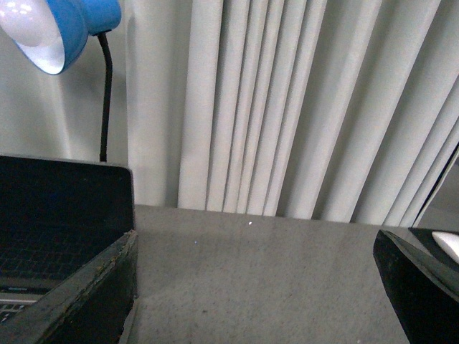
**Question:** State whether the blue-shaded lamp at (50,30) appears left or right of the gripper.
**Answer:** Left

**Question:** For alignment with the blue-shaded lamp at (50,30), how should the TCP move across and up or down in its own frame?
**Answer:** 210 millimeters to the left and 52 millimeters up

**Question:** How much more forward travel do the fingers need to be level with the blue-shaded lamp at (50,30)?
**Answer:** About 280 millimeters

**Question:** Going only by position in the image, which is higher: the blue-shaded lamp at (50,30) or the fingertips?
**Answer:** The blue-shaded lamp at (50,30)

